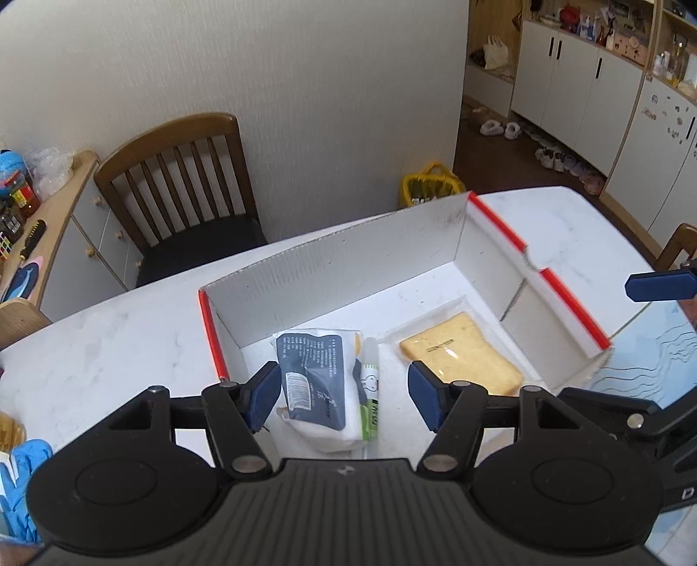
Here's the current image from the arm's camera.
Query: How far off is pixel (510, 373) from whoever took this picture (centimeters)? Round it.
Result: Approximately 26 cm.
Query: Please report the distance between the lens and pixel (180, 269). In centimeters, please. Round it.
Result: Approximately 87 cm.
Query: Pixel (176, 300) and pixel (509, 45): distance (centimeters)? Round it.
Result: Approximately 297 cm.
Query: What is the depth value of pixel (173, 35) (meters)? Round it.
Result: Approximately 0.57 m.
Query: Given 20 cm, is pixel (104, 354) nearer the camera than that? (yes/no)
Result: No.
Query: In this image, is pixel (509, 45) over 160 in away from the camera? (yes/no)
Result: No.
